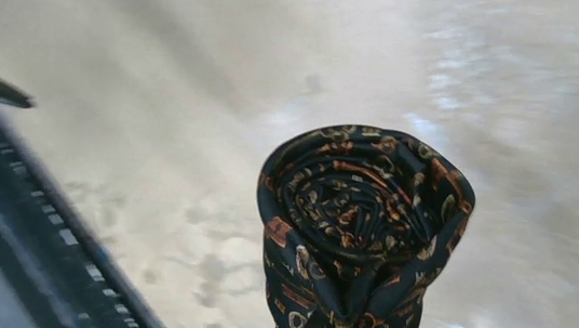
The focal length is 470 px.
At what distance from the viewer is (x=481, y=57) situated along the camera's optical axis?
27.0 centimetres

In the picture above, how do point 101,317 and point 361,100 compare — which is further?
point 101,317

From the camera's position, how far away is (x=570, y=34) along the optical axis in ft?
0.798

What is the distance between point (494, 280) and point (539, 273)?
0.090ft

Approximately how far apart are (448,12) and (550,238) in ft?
0.485

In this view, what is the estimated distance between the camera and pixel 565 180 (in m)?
0.248

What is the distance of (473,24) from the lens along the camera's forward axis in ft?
0.888

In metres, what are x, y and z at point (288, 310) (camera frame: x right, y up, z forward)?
(0.000, -0.046, 0.147)

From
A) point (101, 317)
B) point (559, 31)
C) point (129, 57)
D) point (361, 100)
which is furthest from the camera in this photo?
point (101, 317)

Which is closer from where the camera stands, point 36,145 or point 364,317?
point 364,317

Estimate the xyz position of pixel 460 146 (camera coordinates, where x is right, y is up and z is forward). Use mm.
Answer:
(106, 11, 279)

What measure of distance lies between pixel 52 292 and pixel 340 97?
1.198 feet

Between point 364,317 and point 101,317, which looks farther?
point 101,317

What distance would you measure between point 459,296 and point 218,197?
19.9 centimetres

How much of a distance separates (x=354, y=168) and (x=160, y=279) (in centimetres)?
31.5

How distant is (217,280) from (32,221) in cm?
22.8

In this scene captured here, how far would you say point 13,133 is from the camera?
0.513m

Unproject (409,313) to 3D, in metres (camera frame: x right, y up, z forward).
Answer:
(0.034, -0.042, 0.127)

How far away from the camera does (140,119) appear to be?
16.52 inches

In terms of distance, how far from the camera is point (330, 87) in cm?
32.4

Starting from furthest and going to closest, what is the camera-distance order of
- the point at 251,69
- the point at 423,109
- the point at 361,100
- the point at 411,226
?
the point at 251,69, the point at 361,100, the point at 423,109, the point at 411,226

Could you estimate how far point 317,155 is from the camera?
0.532 ft

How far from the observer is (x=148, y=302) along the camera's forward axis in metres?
0.434
